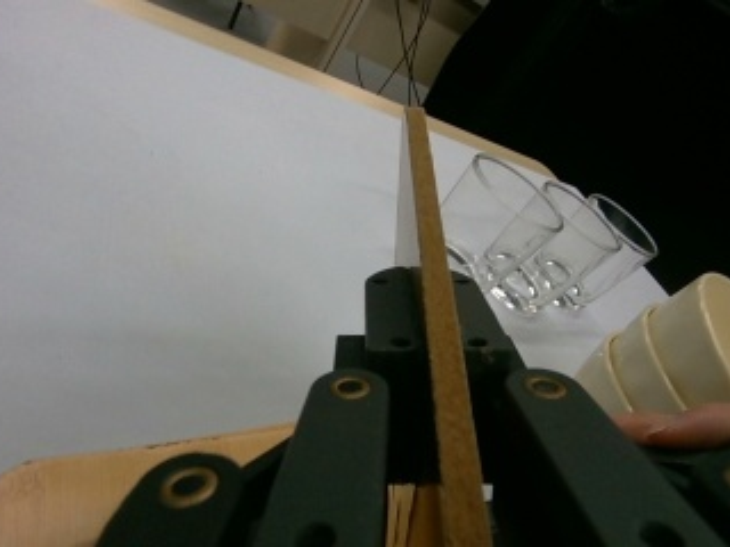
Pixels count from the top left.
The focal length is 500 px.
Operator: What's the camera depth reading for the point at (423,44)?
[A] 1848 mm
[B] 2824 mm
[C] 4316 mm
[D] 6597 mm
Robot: A
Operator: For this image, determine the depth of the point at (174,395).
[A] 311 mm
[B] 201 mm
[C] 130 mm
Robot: B
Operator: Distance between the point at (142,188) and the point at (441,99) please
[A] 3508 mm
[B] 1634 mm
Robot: B
